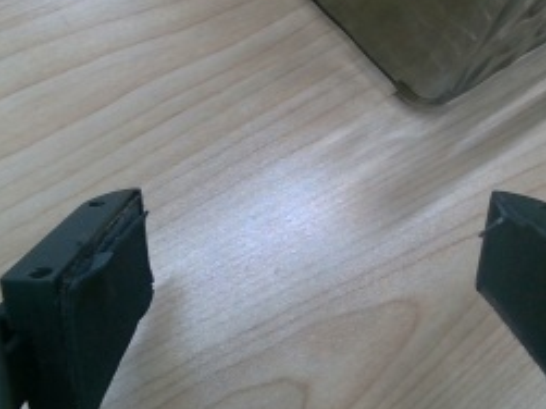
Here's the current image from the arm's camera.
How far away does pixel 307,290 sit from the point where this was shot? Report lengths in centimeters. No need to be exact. Pixel 307,290 sits about 13 centimeters away.
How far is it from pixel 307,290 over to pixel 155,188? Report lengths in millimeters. Looks like 52 millimeters.
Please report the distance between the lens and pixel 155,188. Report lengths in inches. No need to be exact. Its depth is about 5 inches.
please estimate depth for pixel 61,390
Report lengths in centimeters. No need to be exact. 7 centimeters from the camera.
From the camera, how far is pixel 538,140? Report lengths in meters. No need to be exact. Somewhere near 0.15 meters.
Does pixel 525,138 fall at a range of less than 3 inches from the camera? No.
